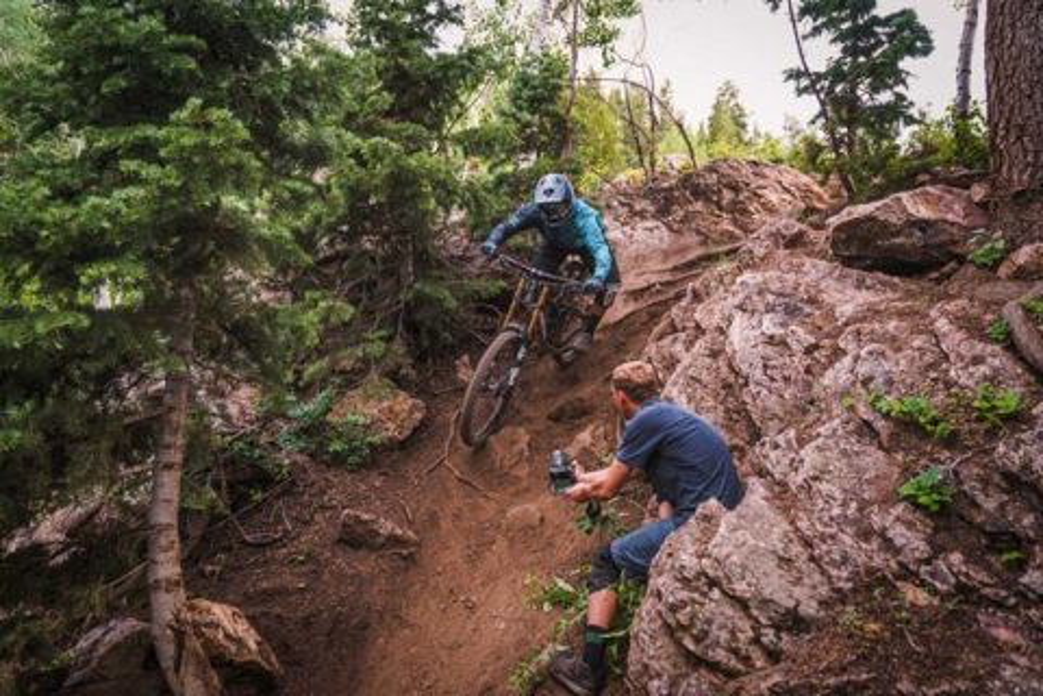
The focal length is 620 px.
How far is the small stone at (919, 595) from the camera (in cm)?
339.5
